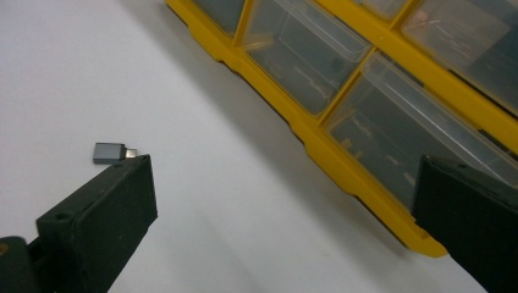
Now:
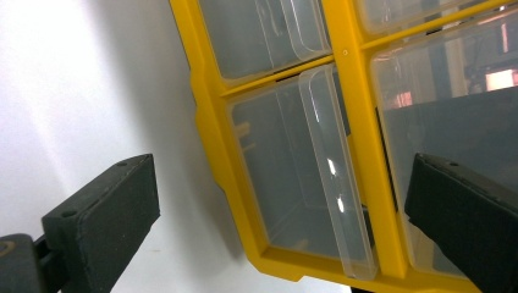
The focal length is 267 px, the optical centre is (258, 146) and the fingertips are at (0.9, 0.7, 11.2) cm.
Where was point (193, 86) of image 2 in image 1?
[296, 130]
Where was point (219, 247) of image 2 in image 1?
[380, 247]
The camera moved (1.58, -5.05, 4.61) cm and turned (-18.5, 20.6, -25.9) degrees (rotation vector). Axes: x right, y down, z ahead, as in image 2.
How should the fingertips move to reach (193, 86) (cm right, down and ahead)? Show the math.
In image 1: (296, 130)
Lens distortion: small
With the camera's turn undone = (296, 130) rotated by (18.5, -20.6, 25.9) degrees = (225, 38)
Parallax in y = 38 − 86 = -48 px
Pixels from centre = 38 − 146 = -108 px
Depth = (focal length × move down − pixels from centre × move ahead) ÷ parallax = (267 × (-5.05) − (-108) × 4.61) ÷ (-48) = (-1348.35 − (-497.88)) ÷ (-48) = -850.47 ÷ (-48) = 17.7 cm
Right of the camera = (x − centre x) × depth ÷ focal length = (193 − 258) × 17.7 ÷ 267 = -4.3 cm
Down from the camera = (y − centre y) × depth ÷ focal length = (86 − 146) × 17.7 ÷ 267 = -4.0 cm
From the fingertips = (right, down, depth) − fingertips = (-4.3, -4.0, 17.7) − (0.9, 0.7, 11.2) = (-5.2, -4.7, 6.5) cm
Would the fingertips close on that exact spot? no
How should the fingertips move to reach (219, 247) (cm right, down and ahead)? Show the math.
In image 1: (380, 247)
Lens distortion: small
With the camera's turn undone = (380, 247) rotated by (18.5, -20.6, 25.9) degrees = (244, 171)
Parallax in y = 171 − 247 = -76 px
Pixels from centre = 171 − 146 = 25 px
Depth = (focal length × move down − pixels from centre × move ahead) ÷ parallax = (267 × (-5.05) − 25 × 4.61) ÷ (-76) = (-1348.35 − 115.25) ÷ (-76) = -1463.6 ÷ (-76) = 19.3 cm
Right of the camera = (x − centre x) × depth ÷ focal length = (219 − 258) × 19.3 ÷ 267 = -2.8 cm
Down from the camera = (y − centre y) × depth ÷ focal length = (247 − 146) × 19.3 ÷ 267 = 7.3 cm
From the fingertips = (right, down, depth) − fingertips = (-2.8, 7.3, 19.3) − (0.9, 0.7, 11.2) = (-3.7, 6.6, 8.1) cm
Would the fingertips close on that exact spot? no
